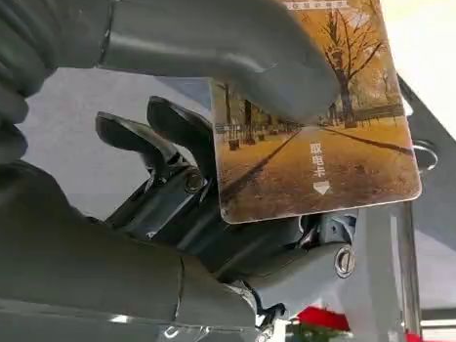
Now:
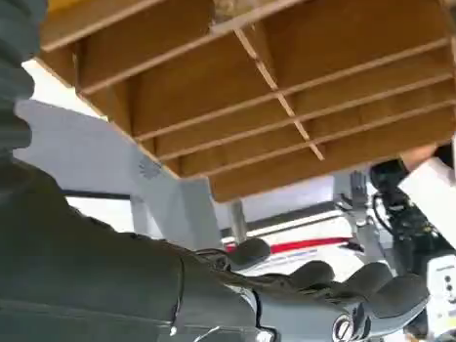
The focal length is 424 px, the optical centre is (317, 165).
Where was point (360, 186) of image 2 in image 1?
out of view
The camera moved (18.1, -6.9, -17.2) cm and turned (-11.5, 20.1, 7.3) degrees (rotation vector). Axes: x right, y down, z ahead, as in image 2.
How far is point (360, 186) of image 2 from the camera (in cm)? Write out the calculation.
In image 1: out of view, so can't triangulate
Depth ~ 219.2 cm
